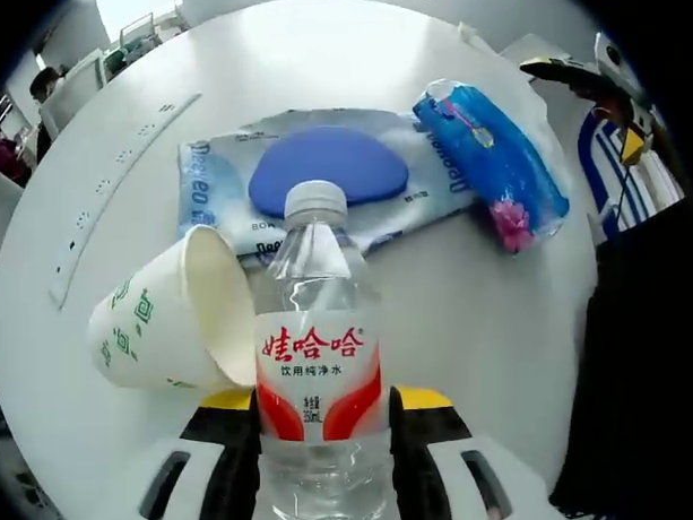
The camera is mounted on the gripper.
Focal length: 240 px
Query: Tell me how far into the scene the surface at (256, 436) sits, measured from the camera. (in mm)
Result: 66 mm
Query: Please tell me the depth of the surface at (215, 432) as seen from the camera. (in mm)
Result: 56 mm
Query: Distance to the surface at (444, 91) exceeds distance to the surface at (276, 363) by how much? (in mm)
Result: 58 mm
